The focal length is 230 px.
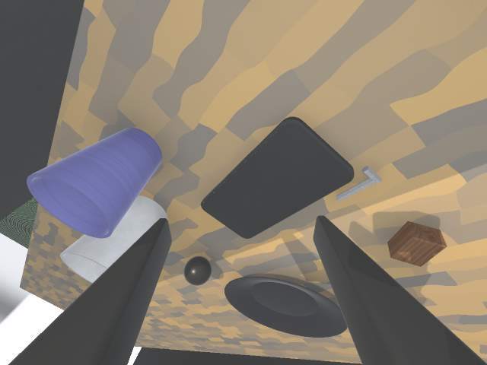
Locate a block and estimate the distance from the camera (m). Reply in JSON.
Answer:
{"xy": [416, 243], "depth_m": 0.196}

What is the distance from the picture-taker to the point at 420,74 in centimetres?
13.7

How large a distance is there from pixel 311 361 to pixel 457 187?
62.4 centimetres

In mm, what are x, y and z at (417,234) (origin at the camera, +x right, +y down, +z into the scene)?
(149, 45, 196)

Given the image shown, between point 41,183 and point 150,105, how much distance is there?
0.11 metres

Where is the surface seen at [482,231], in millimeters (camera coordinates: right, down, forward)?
(201, 41, 193)

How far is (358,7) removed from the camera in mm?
126

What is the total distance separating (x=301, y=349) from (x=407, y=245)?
1.476 ft

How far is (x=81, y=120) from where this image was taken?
0.25 metres

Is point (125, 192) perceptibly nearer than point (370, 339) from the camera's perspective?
No

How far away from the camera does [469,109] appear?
141 millimetres

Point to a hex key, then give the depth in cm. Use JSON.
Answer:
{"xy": [362, 185], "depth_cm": 19.2}

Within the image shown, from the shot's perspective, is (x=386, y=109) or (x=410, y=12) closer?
(x=410, y=12)

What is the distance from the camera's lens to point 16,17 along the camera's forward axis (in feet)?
1.57

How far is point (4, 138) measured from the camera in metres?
0.73

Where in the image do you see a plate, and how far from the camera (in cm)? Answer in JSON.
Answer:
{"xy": [285, 306], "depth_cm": 38.7}

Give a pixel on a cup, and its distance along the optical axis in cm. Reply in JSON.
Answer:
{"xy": [99, 181], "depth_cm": 17.3}

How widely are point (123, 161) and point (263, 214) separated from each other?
0.14m

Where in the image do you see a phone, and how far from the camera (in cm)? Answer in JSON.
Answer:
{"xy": [277, 179], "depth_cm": 21.0}

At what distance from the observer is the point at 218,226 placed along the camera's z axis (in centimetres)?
30.1

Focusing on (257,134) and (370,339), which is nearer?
(370,339)

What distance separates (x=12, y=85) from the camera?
60.1cm

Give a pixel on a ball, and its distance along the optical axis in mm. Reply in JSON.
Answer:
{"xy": [197, 270], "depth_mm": 335}
